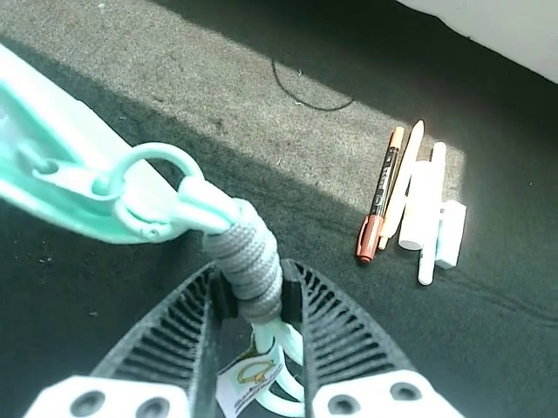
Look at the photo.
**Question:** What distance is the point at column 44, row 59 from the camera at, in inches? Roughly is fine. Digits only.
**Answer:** 13

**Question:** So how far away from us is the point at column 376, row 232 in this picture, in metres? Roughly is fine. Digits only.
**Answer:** 0.33

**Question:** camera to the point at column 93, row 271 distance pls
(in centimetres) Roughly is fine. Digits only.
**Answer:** 28

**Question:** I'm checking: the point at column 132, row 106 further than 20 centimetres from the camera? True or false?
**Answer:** True

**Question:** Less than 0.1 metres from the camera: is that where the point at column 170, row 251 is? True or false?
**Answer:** False

